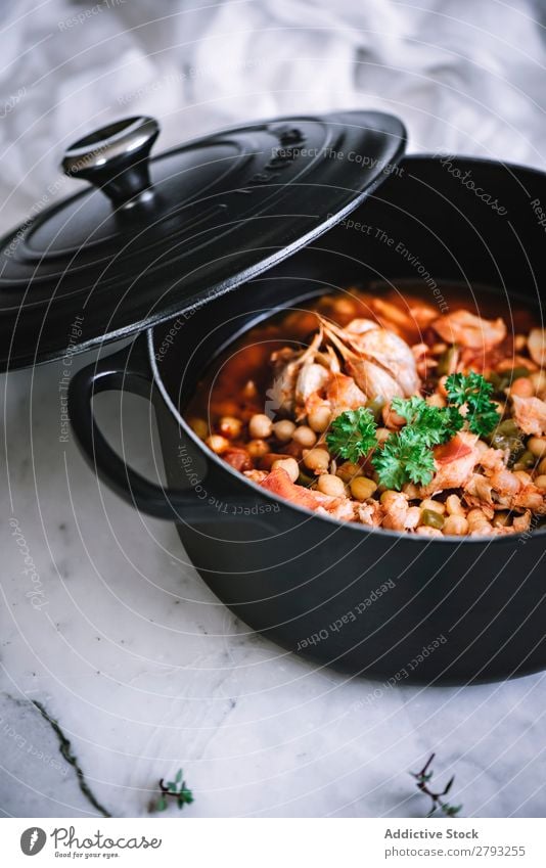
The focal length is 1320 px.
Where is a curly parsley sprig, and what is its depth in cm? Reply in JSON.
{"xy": [416, 430], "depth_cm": 67.9}
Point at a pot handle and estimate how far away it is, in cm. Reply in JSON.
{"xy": [95, 442], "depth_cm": 60.9}
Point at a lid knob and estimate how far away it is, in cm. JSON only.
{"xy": [116, 158], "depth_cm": 65.4}
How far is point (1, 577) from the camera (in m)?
0.723
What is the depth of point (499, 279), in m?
0.851
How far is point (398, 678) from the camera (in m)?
0.644
